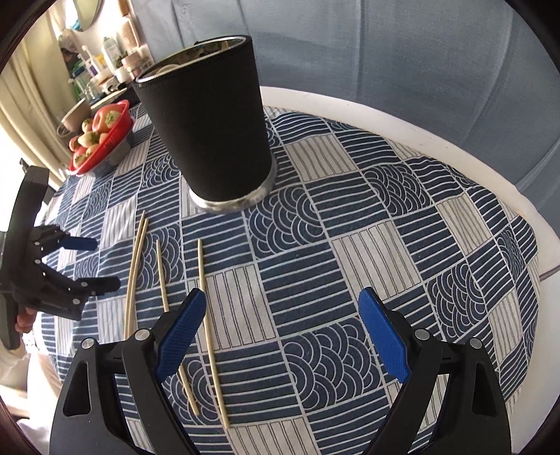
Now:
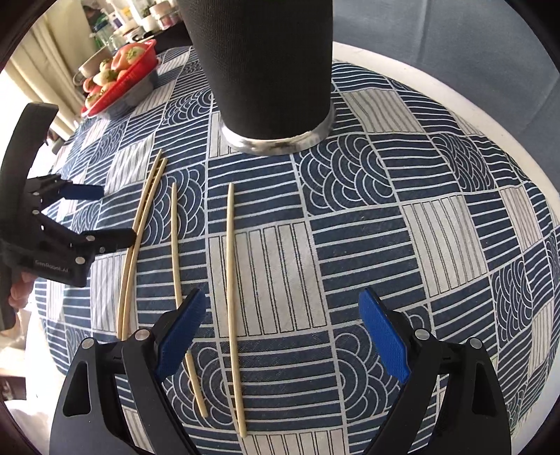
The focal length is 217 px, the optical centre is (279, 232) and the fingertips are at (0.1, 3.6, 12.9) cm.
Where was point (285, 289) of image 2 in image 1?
[243, 313]
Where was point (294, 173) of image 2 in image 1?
[244, 226]
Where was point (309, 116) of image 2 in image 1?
[253, 178]
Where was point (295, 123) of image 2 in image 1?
[243, 184]
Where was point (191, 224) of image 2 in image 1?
[174, 272]
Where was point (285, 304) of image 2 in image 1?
[244, 324]
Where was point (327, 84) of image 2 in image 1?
[265, 149]
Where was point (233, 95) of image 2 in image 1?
[193, 167]
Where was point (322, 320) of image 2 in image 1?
[272, 334]
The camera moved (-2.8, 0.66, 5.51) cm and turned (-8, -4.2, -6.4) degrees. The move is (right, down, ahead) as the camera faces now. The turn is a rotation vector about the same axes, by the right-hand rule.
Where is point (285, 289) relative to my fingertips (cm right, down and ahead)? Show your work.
Same point in image 1: (243, 313)
Lens distortion: too large to triangulate
Depth: about 13.4 cm
Right of the camera = (x - centre x) * depth / focal length = (285 - 279) * 13.4 / 217 = 0.4 cm
Down from the camera = (y - centre y) * depth / focal length = (289 - 232) * 13.4 / 217 = 3.5 cm
From the fingertips = (right, down, depth) - fingertips = (0.4, 3.5, 13.4) - (0.1, 3.6, 12.9) = (0.3, -0.1, 0.5) cm
Between the fingers? yes
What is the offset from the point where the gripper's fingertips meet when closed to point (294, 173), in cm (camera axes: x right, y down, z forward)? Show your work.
Same point in image 1: (244, 226)
Lens distortion: small
Corrected for the turn = (244, 226) rotated by (8, 4.2, 6.4) degrees = (262, 193)
Parallax in x = 262 - 294 = -32 px
Pixels from centre = 262 - 279 = -17 px
Depth = (focal length * move right - pixels from centre * move ahead) / parallax = (217 * (-2.8) - (-17) * 5.51) / (-32) = (-607.6 - (-93.67)) / (-32) = -513.93 / (-32) = 16.1 cm
Right of the camera: about 1.2 cm
Down from the camera: about -4.6 cm
From the fingertips = (right, down, depth) - fingertips = (1.2, -4.6, 16.1) - (0.1, 3.6, 12.9) = (1.1, -8.2, 3.2) cm
Between the fingers? no
